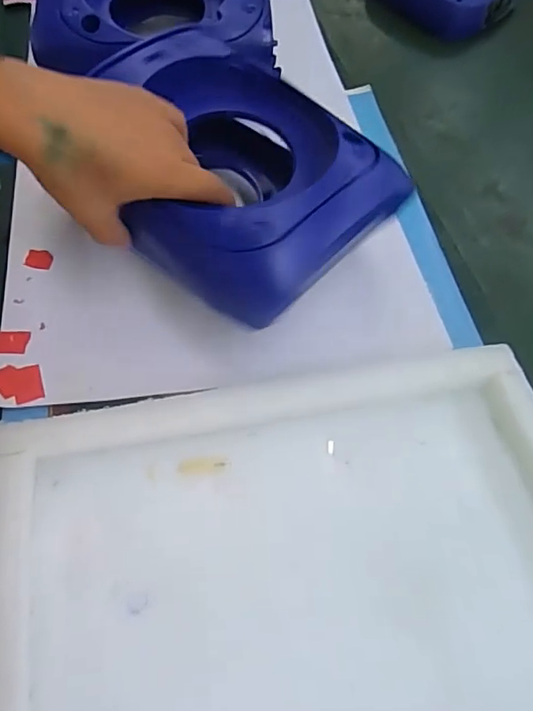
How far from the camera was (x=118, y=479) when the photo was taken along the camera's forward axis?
0.352 m

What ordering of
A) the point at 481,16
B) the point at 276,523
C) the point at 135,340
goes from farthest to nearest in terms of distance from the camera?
the point at 481,16
the point at 135,340
the point at 276,523

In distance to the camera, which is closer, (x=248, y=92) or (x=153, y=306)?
(x=248, y=92)

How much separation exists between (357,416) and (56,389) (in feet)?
0.701

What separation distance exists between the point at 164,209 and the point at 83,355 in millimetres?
144

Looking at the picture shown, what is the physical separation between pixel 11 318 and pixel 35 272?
0.045 meters

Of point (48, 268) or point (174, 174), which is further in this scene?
point (48, 268)

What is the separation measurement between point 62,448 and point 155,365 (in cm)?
9.2

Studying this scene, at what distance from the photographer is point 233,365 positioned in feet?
1.312

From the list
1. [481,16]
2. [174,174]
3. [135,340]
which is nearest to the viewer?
[174,174]

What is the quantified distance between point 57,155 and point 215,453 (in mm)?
213

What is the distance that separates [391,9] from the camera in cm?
65.1

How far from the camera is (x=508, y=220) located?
0.527m

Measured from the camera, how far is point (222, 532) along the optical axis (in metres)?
0.357

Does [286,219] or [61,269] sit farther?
[61,269]

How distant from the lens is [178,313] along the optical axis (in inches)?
17.00

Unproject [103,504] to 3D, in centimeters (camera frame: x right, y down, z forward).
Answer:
(-10.1, 8.9, 34.5)

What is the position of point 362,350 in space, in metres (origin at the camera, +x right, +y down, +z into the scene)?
(0.068, -0.005, 0.398)

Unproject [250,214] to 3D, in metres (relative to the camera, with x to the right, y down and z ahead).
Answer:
(-0.010, -0.088, 0.326)

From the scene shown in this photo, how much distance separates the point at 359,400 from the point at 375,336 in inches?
1.88

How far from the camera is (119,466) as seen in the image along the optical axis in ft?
1.165

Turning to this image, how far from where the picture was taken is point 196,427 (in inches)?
14.72

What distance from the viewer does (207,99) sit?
0.389 meters
